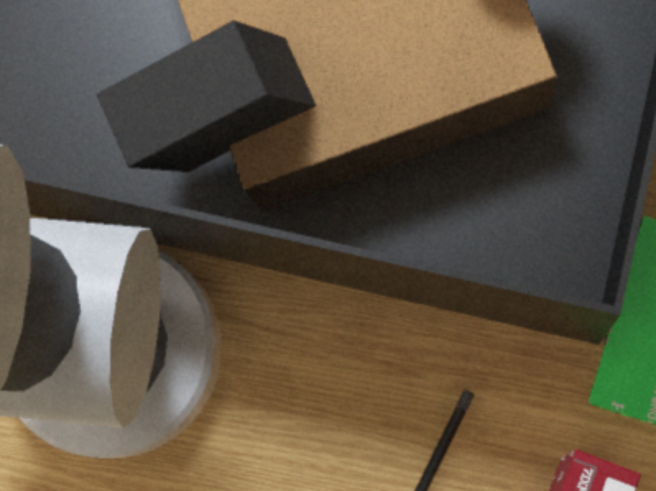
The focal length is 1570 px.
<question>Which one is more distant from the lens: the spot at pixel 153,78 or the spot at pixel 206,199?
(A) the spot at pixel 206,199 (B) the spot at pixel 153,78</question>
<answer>(A)</answer>
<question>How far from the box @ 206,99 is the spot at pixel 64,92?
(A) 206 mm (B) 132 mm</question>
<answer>(A)</answer>
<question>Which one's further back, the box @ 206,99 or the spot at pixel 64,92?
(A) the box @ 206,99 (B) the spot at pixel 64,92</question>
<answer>(B)</answer>
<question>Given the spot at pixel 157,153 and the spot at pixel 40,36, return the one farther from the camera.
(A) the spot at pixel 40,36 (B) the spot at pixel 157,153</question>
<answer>(A)</answer>
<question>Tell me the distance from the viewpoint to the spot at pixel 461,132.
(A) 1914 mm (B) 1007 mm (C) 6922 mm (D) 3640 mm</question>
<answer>(B)</answer>
